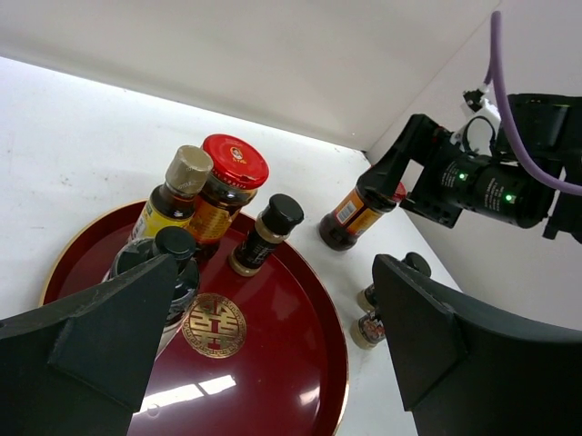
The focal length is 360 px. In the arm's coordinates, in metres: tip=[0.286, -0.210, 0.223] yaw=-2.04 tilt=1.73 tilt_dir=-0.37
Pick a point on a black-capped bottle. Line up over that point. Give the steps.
Black-capped bottle: at (282, 215)
Spot straight below the gripper: (131, 426)
Offset right in the picture ≈ 0.061 m
Offset up in the picture ≈ 0.173 m
Picture right, in the arm's axes = (cos(yaw), sin(yaw)) = (cos(-2.04), sin(-2.04)) = (-0.452, -0.892)
Picture up, in the arm's axes = (-sin(yaw), cos(yaw)) = (0.892, -0.452)
Move = offset right × picture right + offset up × picture up = 0.061 × (-0.452, -0.892) + 0.173 × (0.892, -0.452) = (0.127, -0.133) m
Goal = tip + move = (0.286, -0.210) + (0.127, -0.133) = (0.413, -0.343) m
Length of the move = √(0.127² + (-0.133)²) = 0.184 m
Lined up before moving (within 0.02 m)? 0.184 ≥ 0.02, so no
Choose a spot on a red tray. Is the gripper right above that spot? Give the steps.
Red tray: at (255, 365)
Spot straight below the gripper: (131, 426)
Offset right in the picture ≈ 0.098 m
Offset up in the picture ≈ 0.076 m
Picture right, in the arm's axes = (cos(yaw), sin(yaw)) = (cos(-2.04), sin(-2.04)) = (-0.452, -0.892)
Picture up, in the arm's axes = (-sin(yaw), cos(yaw)) = (0.892, -0.452)
Move = offset right × picture right + offset up × picture up = 0.098 × (-0.452, -0.892) + 0.076 × (0.892, -0.452) = (0.023, -0.122) m
Goal = tip + move = (0.286, -0.210) + (0.023, -0.122) = (0.309, -0.332) m
Length of the move = √(0.023² + (-0.122)²) = 0.124 m
Lined up (within 0.02 m)? 0.124 ≥ 0.02, so no
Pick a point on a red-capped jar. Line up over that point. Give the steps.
Red-capped jar: at (239, 173)
Spot straight below the gripper: (131, 426)
Offset right in the picture ≈ -0.001 m
Offset up in the picture ≈ 0.159 m
Picture right, in the arm's axes = (cos(yaw), sin(yaw)) = (cos(-2.04), sin(-2.04)) = (-0.452, -0.892)
Picture up, in the arm's axes = (-sin(yaw), cos(yaw)) = (0.892, -0.452)
Move = offset right × picture right + offset up × picture up = -0.001 × (-0.452, -0.892) + 0.159 × (0.892, -0.452) = (0.142, -0.071) m
Goal = tip + move = (0.286, -0.210) + (0.142, -0.071) = (0.428, -0.281) m
Length of the move = √(0.142² + (-0.071)²) = 0.159 m
Lined up before moving (within 0.02 m)? 0.159 ≥ 0.02, so no
